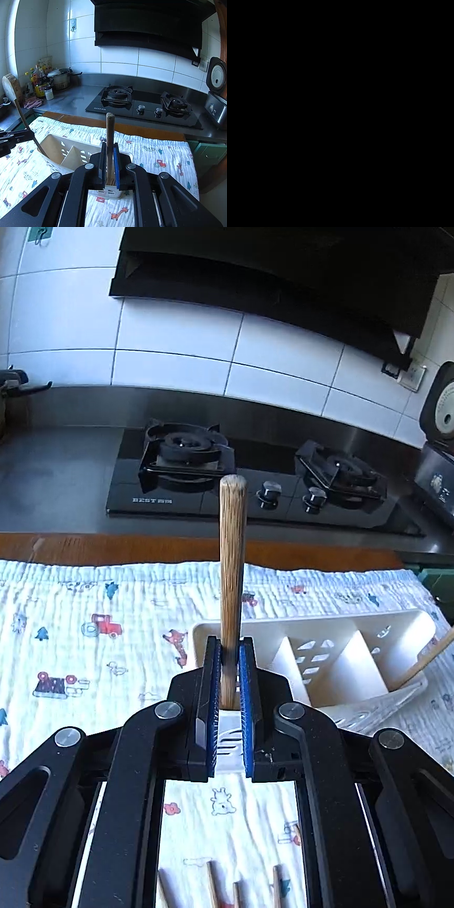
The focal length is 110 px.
In the real scene, the pot at (60, 78) and the basket at (67, 148) are separated by 81.6 cm, point to point.
Relative to the camera, point (123, 57) sits at a depth of 84.1 cm.
The 3D distance between point (87, 173) and point (72, 87) comes to 101.5 cm.
Checking the basket at (67, 148) against the pot at (60, 78), the one with less depth is the basket.
Measured from the camera, point (97, 116) is 57.4 cm away.
Straight-line distance, point (162, 108) to point (35, 186): 79.1 cm.
